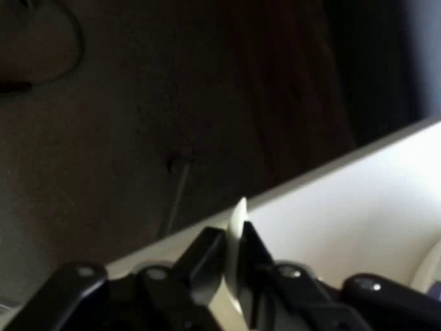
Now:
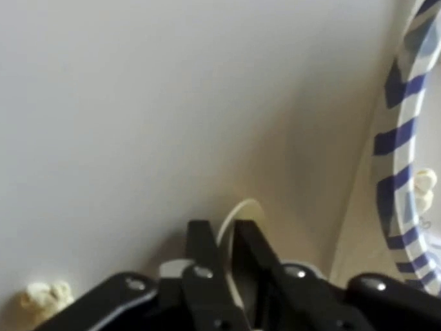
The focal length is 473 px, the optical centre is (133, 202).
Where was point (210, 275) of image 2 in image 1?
on the gripper
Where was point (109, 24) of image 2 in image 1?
out of view
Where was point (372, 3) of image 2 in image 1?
out of view
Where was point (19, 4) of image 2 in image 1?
out of view
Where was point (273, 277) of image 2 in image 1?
on the gripper
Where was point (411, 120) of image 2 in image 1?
out of view
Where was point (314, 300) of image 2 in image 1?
on the gripper
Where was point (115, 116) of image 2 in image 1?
out of view
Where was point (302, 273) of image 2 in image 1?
on the gripper
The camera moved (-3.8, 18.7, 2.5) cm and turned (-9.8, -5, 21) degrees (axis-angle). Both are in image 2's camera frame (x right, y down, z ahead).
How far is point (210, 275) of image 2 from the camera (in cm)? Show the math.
Match in image 1: it moves with the camera, so can't triangulate
Depth: about 12.7 cm
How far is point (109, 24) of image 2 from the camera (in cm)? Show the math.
Match in image 1: out of view, so can't triangulate
Depth: about 15.5 cm
